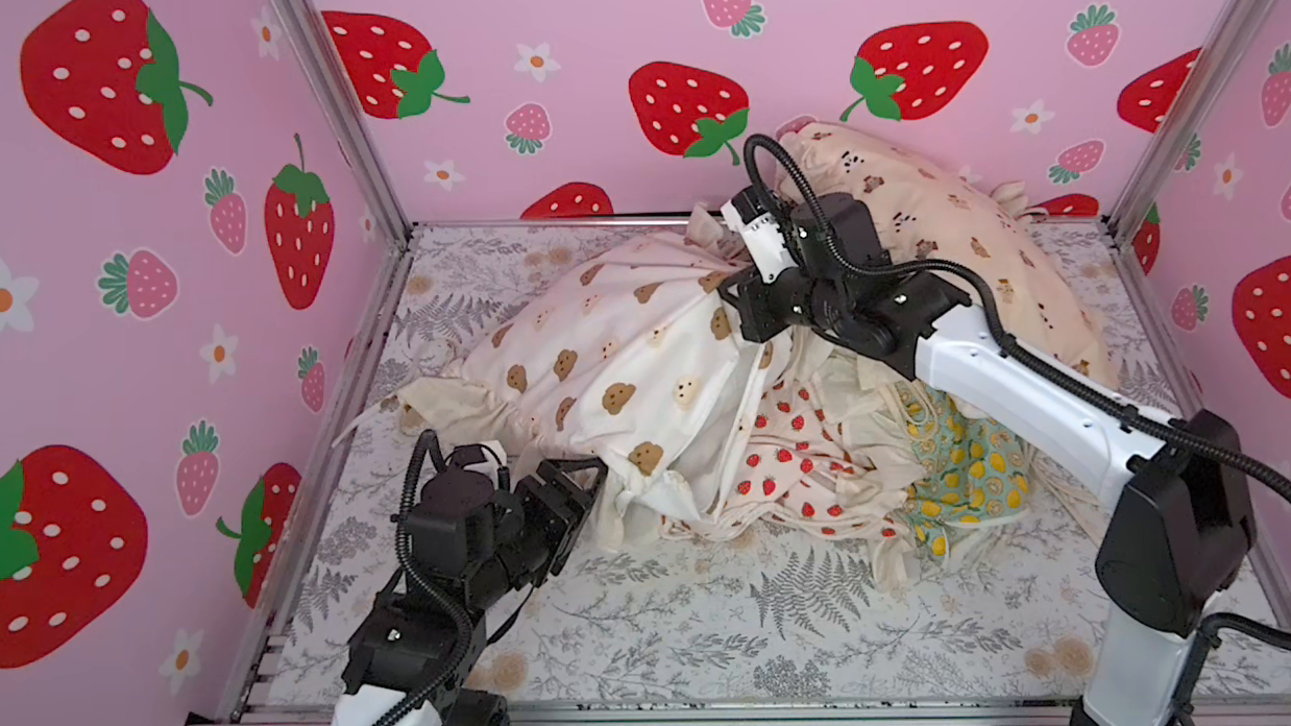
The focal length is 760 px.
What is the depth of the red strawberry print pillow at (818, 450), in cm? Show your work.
True size ≈ 19.7 cm
Opposite edges: (810, 534), (825, 367)
Size in pixels = √((825 - 810)² + (534 - 367)²) = 168 px
Distance from the camera = focal length · true size / size in pixels = 760 · 19.7 / 168 = 89.1 cm
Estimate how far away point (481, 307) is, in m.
1.138
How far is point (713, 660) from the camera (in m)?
0.825
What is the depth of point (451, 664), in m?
0.543
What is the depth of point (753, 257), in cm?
74.1
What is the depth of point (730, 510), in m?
0.865
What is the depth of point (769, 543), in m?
0.908
